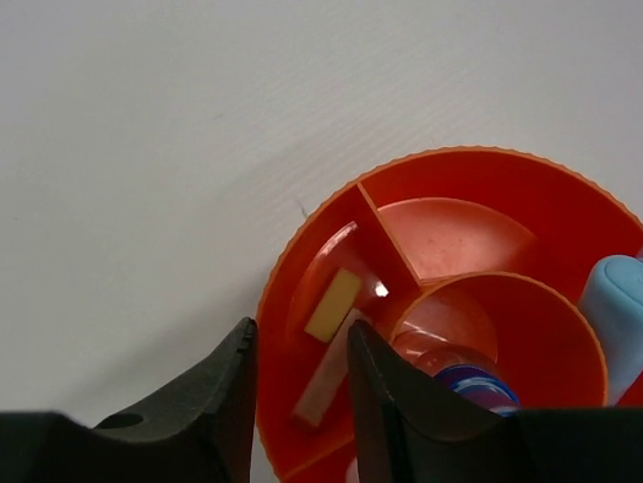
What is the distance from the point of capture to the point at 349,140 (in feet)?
0.879

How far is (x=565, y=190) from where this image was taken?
17.4cm

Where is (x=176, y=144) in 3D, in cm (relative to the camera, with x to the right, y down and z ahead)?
(-8.2, -5.5, 27.1)

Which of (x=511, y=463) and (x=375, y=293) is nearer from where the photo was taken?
(x=511, y=463)

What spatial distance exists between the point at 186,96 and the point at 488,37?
17.2 cm

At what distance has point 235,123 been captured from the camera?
27.2 centimetres

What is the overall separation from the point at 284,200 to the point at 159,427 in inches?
7.99

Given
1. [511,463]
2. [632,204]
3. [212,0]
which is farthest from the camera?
[212,0]

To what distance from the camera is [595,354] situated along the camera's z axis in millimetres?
135

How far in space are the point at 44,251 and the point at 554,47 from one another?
30.6cm

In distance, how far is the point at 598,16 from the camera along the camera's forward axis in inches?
10.67

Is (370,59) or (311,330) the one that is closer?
(311,330)

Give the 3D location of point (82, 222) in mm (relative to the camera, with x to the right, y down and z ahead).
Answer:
(-135, -11, 268)

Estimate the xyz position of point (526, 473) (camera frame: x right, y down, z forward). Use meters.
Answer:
(0.017, 0.019, 0.039)

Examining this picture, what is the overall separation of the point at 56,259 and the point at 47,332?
0.041m

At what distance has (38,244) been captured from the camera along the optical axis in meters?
0.267

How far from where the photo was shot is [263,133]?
0.270 metres

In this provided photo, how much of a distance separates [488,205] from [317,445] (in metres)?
0.129

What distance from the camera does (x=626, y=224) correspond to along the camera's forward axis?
0.541 feet

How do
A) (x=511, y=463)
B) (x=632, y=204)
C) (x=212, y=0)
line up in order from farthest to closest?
(x=212, y=0) > (x=632, y=204) > (x=511, y=463)

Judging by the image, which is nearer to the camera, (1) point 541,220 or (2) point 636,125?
(1) point 541,220

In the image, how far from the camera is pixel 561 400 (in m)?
0.149

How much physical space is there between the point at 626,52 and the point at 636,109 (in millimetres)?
33
